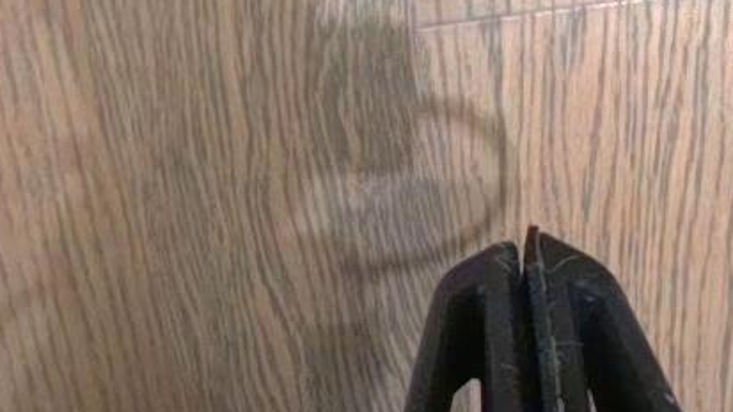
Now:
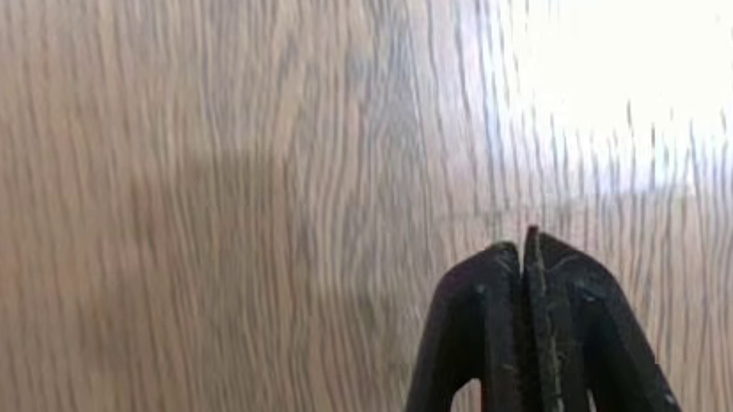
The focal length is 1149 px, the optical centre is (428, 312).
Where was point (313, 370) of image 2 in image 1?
[275, 206]
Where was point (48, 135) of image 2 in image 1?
out of view
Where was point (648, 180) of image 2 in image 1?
out of view
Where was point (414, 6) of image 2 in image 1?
out of view
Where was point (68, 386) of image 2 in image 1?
out of view
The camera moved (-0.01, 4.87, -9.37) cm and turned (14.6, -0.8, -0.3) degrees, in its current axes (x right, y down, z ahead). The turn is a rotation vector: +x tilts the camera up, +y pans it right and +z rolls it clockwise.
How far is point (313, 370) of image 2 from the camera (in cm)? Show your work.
Same point in image 1: (275, 206)
Lens distortion: small
Without the rotation = (275, 206) rotated by (-14.6, 0.8, 0.3) degrees = (290, 500)
Disparity in y = 500 - 370 = 130 px
Pixels from centre = 500 - 312 = 188 px
Depth = (focal length * move down - pixels from centre * move ahead) / disparity = (1149 * 4.87 - 188 * (-9.37)) / 130 = (5595.63 - (-1761.56)) / 130 = 7357.19 / 130 = 56.6 cm
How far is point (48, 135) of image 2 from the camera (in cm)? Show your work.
Same point in image 1: out of view, so can't triangulate
Depth ~ 55.3 cm
